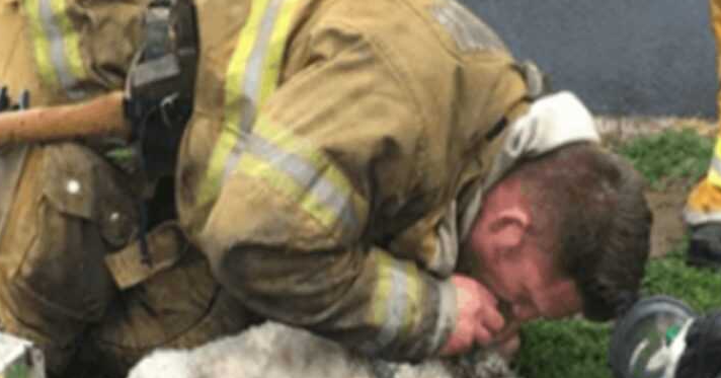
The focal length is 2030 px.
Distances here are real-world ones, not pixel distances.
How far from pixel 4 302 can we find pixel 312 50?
0.90 metres

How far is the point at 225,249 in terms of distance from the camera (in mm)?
3381

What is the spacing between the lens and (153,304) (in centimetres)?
394

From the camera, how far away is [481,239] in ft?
12.2

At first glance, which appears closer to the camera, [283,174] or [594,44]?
[283,174]

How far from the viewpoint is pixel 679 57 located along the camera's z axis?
18.3 feet

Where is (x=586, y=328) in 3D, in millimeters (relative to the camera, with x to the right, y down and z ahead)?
(475, 293, 4272)

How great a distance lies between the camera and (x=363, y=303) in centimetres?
353

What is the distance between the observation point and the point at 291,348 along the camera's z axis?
146 inches

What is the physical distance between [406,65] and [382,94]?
2.9 inches

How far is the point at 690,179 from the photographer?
5347 mm

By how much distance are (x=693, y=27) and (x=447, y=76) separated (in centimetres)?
224

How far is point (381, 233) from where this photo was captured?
3.63m

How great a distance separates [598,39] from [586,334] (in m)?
1.58

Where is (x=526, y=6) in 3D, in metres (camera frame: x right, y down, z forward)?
(0.46, -0.51, 5.63)

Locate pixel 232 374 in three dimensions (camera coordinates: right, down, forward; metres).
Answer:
(-0.23, 0.33, 3.66)

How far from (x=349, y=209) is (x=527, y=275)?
1.55ft

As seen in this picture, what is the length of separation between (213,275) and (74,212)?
0.28m

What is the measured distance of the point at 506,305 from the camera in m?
3.78

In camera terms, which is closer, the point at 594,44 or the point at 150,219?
the point at 150,219
